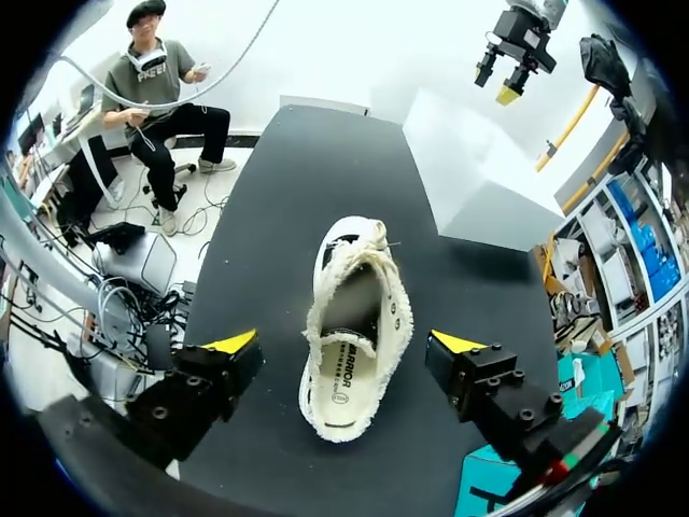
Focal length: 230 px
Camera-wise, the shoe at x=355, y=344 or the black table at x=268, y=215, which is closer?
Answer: shoe
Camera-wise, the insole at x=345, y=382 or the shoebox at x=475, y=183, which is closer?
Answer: insole
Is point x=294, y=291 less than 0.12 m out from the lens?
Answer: No
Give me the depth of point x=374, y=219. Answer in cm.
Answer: 35.8
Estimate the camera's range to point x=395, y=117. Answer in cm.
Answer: 132.8
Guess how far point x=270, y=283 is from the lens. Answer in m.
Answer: 0.270
